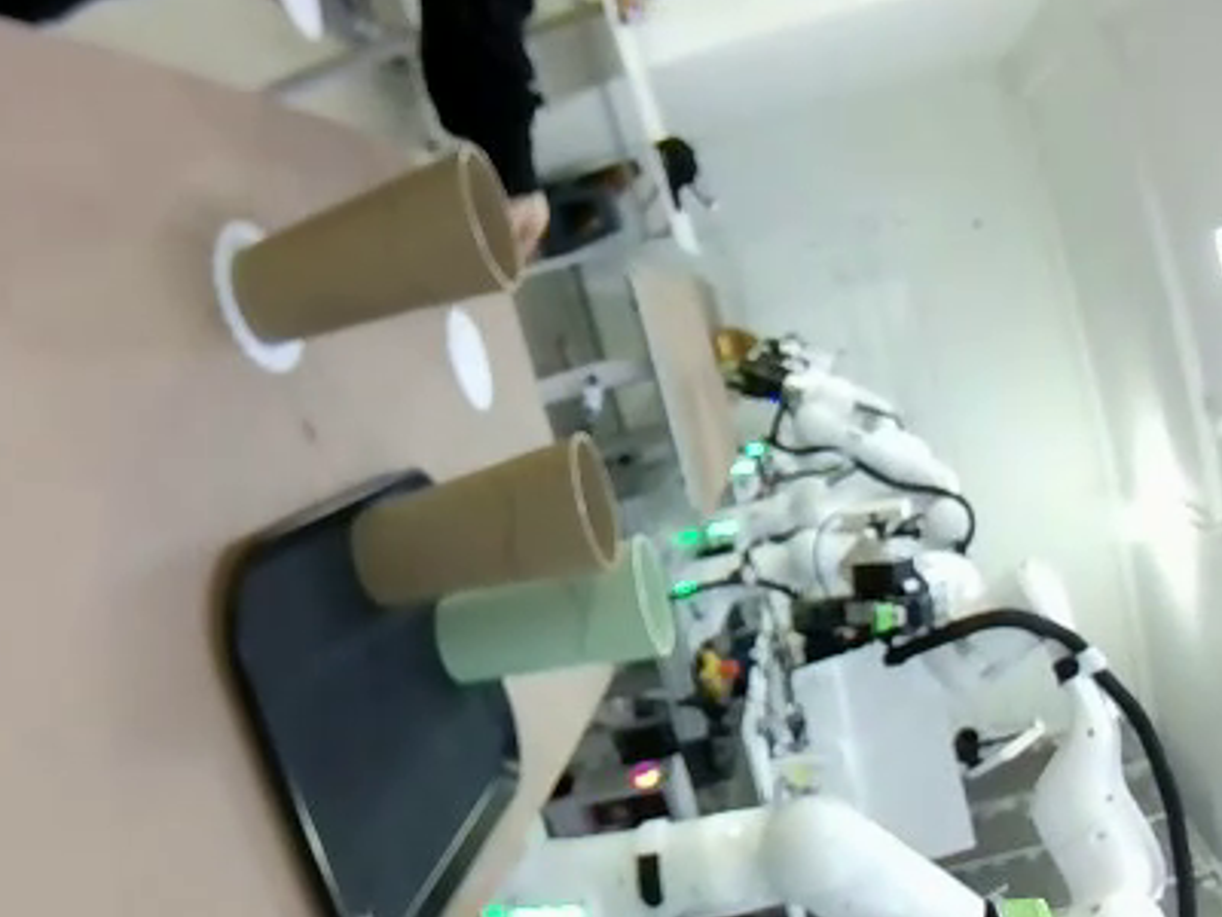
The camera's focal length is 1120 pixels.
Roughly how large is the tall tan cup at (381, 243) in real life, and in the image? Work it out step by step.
Physical span ≈ 16.7 cm
Edges: (234, 278), (505, 214)
Span in the image = √((505 - 234)² + (278 - 214)²) = 278 px
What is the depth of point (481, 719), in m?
0.853
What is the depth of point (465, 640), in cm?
79.2
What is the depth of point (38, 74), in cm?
47.6
